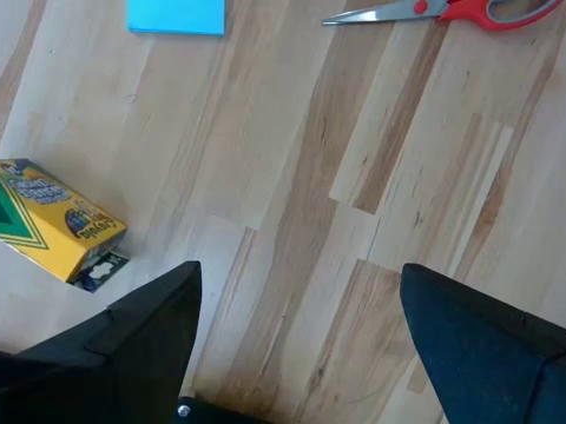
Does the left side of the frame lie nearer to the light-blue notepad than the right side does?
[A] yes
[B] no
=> [A] yes
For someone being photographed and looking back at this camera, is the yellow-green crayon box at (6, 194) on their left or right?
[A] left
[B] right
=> [B] right
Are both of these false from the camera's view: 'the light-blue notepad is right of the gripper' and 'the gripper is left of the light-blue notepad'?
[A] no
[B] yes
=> [B] yes
